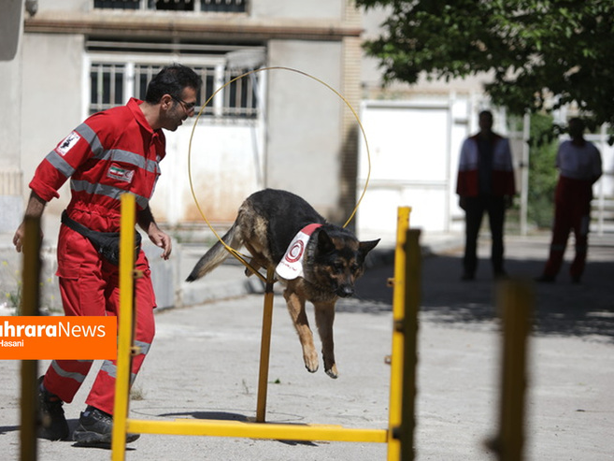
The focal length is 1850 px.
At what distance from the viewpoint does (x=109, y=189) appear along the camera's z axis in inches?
367

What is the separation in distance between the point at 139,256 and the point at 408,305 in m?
3.10

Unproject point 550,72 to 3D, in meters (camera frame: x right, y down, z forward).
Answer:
(2.42, -1.57, 18.38)

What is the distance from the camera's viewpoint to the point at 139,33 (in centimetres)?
3101

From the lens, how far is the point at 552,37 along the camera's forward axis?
1733 cm

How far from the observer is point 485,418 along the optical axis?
37.1 ft

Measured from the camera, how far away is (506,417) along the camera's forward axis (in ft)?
17.3

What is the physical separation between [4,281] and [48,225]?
7.39 metres

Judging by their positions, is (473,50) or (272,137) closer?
(473,50)

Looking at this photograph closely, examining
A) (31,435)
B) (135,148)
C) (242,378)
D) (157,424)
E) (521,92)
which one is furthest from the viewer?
(521,92)

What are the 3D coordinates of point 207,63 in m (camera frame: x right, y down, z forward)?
(-1.70, -2.84, 31.41)

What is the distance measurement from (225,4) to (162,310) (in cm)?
1338

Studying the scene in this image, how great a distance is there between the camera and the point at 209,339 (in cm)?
1607

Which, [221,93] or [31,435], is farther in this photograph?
[221,93]

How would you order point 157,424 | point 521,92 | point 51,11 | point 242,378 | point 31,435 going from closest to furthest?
1. point 31,435
2. point 157,424
3. point 242,378
4. point 521,92
5. point 51,11

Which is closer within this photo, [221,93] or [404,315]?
[404,315]

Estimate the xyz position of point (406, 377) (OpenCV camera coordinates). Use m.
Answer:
(0.37, 0.54, 6.86)

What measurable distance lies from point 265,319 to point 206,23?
21.1 metres

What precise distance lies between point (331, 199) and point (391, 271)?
3.87 m

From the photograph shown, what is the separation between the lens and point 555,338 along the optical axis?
56.8 ft

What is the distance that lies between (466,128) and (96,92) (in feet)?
32.4

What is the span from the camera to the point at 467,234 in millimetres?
24773

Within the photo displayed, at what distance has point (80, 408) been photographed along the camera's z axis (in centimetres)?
1100
